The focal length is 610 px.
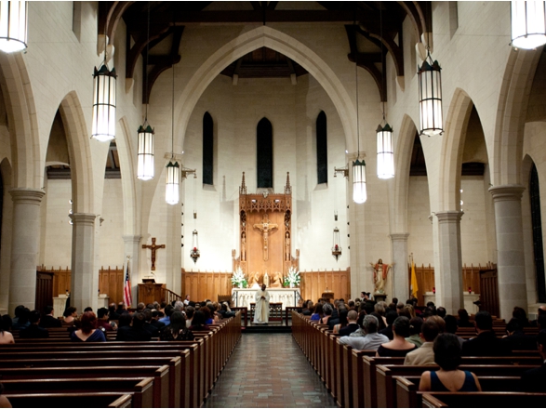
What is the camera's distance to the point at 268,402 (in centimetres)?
796

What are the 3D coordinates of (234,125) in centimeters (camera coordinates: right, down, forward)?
(-181, -373, 2898)

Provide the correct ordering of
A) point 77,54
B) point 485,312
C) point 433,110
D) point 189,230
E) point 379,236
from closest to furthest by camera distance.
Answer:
1. point 485,312
2. point 433,110
3. point 77,54
4. point 379,236
5. point 189,230

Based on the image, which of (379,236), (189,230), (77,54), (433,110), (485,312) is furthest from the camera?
(189,230)

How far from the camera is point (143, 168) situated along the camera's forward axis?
16513mm

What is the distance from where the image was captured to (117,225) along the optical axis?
25328 mm

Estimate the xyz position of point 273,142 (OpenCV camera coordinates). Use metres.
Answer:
(0.00, -2.93, 29.00)

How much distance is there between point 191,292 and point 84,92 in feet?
38.8

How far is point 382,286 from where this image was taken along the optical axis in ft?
70.5

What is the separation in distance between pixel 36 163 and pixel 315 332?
263 inches

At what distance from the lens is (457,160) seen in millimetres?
16049

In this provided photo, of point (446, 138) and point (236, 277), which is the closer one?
point (446, 138)

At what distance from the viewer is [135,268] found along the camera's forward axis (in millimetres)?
21780

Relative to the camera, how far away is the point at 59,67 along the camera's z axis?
44.9 ft

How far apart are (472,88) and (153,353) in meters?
10.4

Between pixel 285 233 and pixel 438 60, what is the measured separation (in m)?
12.5

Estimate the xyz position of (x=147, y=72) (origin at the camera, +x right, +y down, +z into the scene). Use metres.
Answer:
(-4.60, -4.82, 22.36)

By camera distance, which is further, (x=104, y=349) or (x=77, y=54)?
(x=77, y=54)

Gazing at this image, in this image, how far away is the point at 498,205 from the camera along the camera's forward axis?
12640 millimetres

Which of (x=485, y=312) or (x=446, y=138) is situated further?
(x=446, y=138)

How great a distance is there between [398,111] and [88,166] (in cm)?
1057

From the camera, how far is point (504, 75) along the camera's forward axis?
39.4ft

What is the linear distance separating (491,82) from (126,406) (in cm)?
1113
